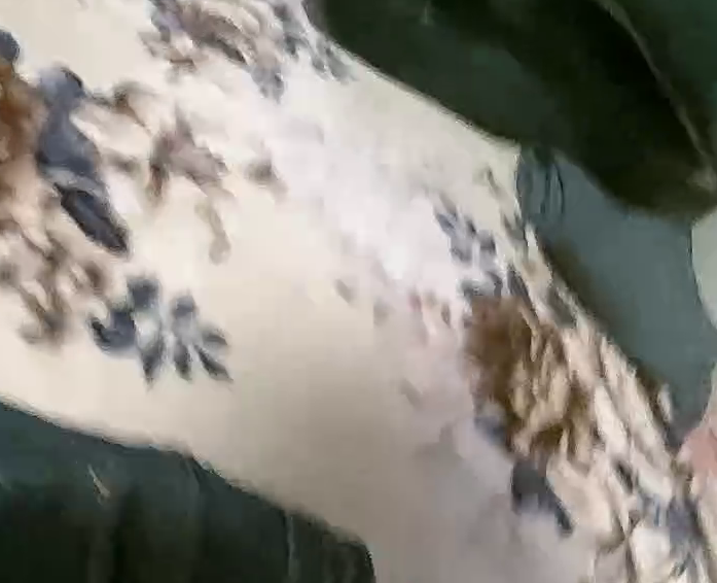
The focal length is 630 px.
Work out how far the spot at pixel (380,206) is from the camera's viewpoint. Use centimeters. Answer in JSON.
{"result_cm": 46.3}
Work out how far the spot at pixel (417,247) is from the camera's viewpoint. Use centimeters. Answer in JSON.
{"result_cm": 46.1}
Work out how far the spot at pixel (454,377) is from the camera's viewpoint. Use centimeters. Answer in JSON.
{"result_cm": 40.1}
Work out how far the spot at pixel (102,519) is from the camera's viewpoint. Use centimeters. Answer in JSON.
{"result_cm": 21.3}
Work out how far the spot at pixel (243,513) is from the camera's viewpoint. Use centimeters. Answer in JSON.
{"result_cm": 25.3}
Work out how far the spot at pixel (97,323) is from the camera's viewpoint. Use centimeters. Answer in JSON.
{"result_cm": 28.3}
